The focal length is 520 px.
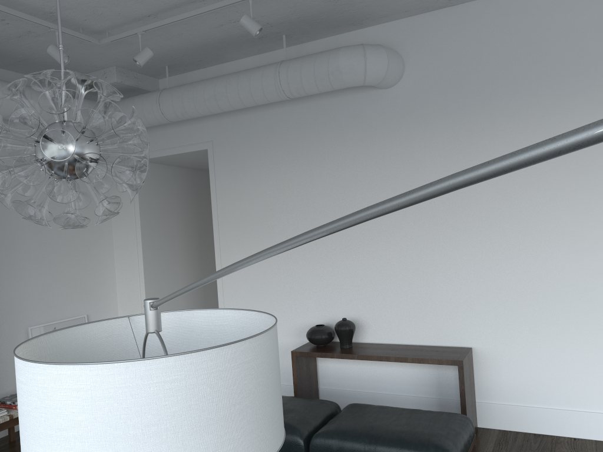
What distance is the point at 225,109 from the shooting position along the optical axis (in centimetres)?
458

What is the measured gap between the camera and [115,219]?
18.6 ft

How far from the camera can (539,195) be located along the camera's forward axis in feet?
12.3

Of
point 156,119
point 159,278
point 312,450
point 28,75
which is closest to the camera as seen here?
point 28,75

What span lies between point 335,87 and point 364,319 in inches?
75.6

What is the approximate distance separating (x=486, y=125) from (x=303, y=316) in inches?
87.0

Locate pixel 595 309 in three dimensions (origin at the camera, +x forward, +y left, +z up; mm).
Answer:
(3616, -2037, -581)

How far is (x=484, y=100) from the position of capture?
391cm

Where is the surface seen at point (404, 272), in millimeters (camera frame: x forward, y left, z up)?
(4227, -832, -374)

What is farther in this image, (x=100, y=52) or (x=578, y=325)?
(x=100, y=52)

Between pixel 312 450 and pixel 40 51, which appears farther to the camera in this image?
pixel 40 51

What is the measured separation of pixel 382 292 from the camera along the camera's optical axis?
14.2ft

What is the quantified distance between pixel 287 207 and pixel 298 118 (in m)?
0.80

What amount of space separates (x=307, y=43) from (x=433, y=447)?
133 inches

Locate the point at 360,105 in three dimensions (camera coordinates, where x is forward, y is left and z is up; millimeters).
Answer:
(4355, -489, 1004)

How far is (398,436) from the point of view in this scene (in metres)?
2.81

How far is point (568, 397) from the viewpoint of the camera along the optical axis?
3712mm

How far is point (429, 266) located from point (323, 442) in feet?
5.70

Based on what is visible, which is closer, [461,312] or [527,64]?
[527,64]

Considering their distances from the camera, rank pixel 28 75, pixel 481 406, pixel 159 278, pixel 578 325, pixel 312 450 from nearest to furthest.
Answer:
pixel 28 75
pixel 312 450
pixel 578 325
pixel 481 406
pixel 159 278

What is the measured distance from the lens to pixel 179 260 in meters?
6.05

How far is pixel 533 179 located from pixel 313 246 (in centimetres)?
184

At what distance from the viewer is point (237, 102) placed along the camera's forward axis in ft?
14.7
